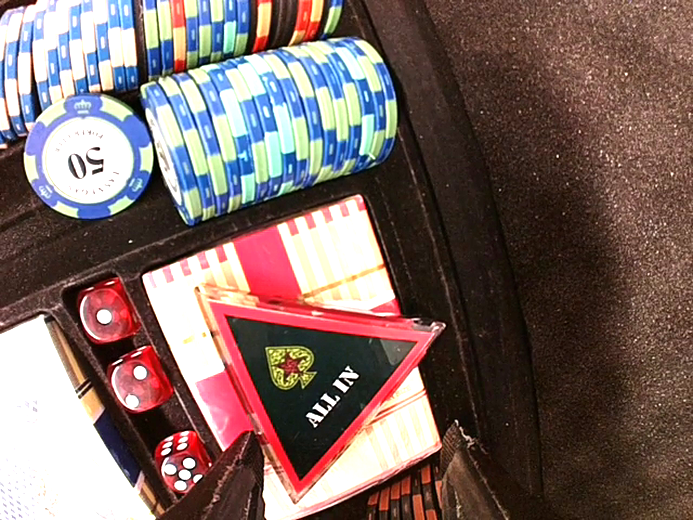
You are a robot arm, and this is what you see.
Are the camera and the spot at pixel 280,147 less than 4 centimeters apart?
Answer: no
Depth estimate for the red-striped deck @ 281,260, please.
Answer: 9.6 centimeters
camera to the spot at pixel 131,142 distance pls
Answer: 8.6 centimeters
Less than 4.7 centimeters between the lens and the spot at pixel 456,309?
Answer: no
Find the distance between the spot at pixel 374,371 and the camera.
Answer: 9.5 centimeters
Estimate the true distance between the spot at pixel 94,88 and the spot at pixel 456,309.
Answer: 11.5 centimeters
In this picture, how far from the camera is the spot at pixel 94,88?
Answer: 7.4 centimeters
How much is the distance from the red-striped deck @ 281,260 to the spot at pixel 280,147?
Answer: 3.1 centimeters
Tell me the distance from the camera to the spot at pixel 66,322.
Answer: 8.1 centimeters
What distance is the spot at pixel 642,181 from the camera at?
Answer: 6.7 centimeters
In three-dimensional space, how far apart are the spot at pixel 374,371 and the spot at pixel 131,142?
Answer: 9.1 centimeters
